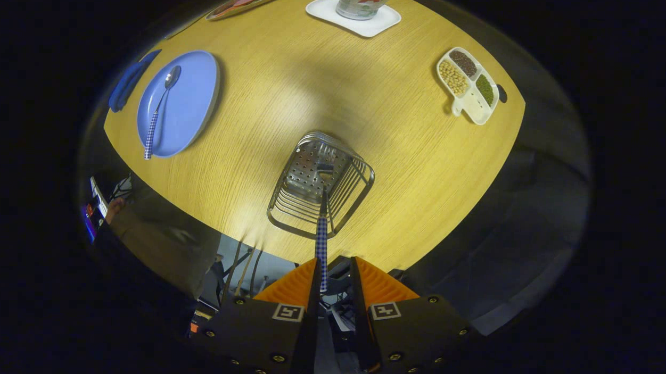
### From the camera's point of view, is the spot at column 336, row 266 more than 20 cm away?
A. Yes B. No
A.

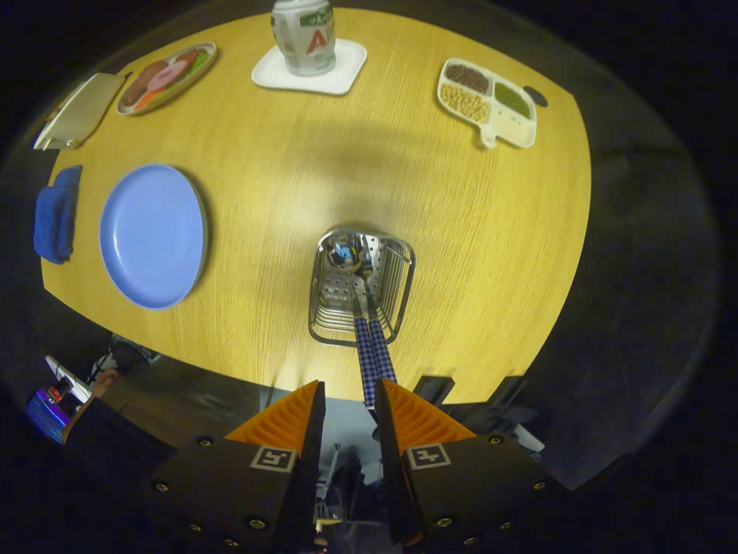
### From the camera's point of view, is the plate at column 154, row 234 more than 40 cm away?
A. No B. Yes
A.

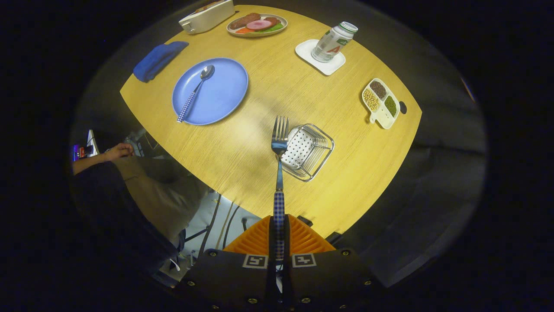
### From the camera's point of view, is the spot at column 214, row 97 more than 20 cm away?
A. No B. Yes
B.

